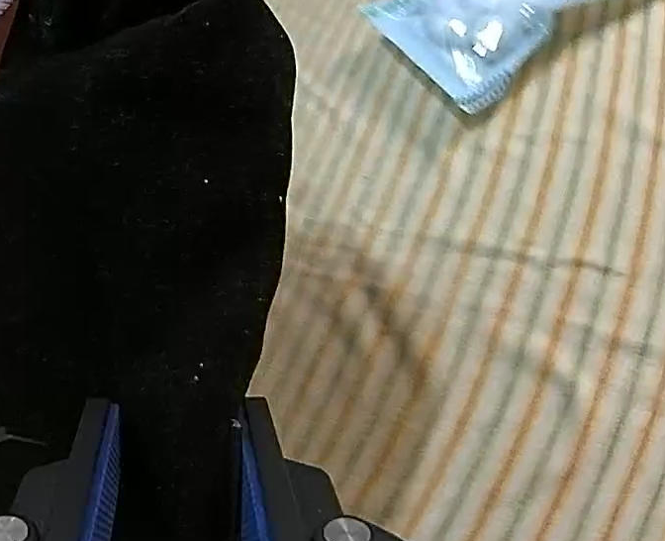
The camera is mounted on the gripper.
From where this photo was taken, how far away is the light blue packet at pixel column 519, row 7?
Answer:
208 mm.
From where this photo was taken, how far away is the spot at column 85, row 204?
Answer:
110 mm.
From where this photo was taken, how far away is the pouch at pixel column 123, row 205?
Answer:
109 mm.
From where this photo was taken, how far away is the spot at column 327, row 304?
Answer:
205 mm.
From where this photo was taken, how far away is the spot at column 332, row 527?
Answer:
80 mm.
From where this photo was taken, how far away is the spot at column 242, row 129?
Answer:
112 mm.
